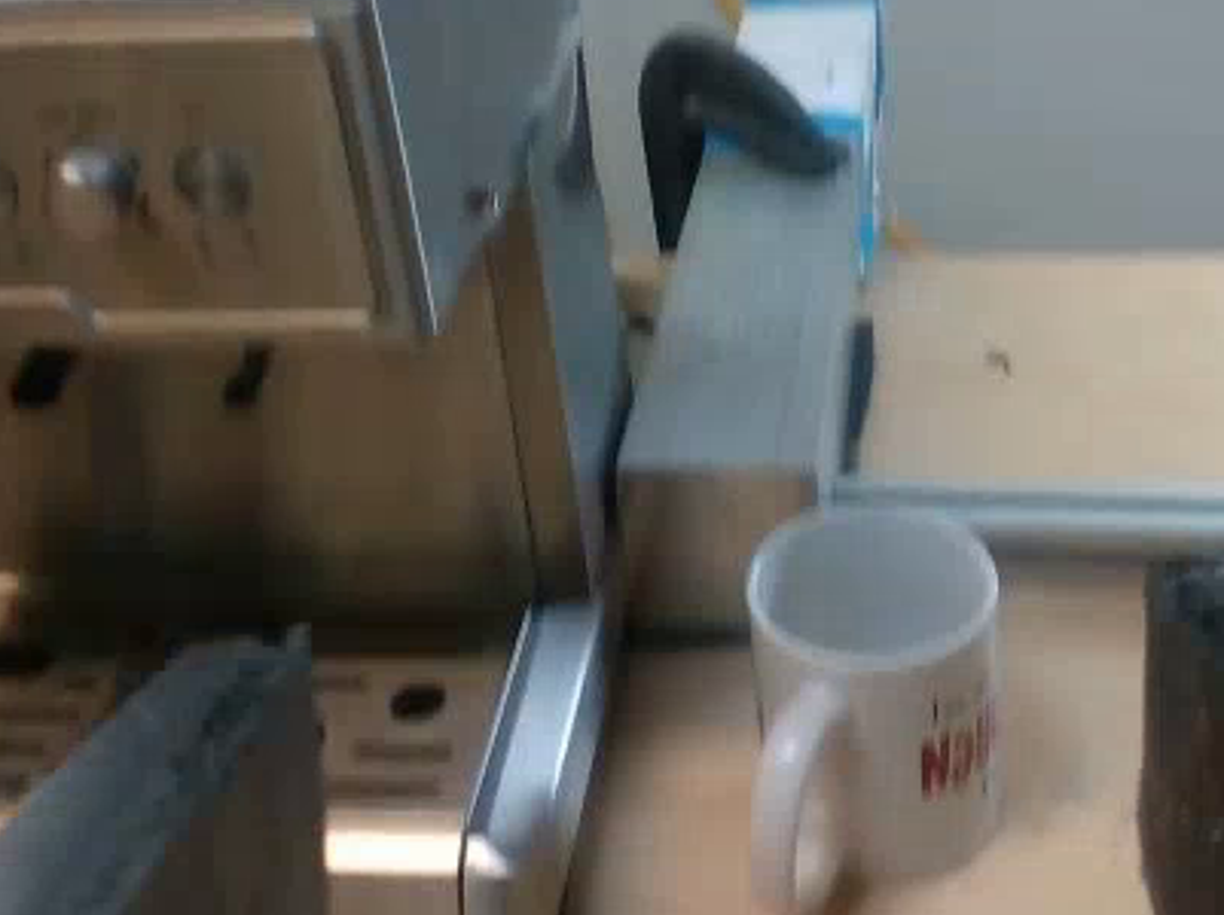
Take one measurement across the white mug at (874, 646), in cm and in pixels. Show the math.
Actual size ≈ 11.9 cm
Edge pixels: (874, 513), (874, 876)
Apparent size = 876 - 513 = 363 px
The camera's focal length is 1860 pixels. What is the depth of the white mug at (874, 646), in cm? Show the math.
Depth = focal length · actual size / apparent size = 1860 · 11.9 / 363 = 61.0 cm
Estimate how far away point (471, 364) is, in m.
0.64
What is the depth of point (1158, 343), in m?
0.89
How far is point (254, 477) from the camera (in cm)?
66.8
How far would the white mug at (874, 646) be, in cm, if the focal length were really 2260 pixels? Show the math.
Depth = focal length · actual size / apparent size = 2260 · 11.9 / 363 = 74.1 cm
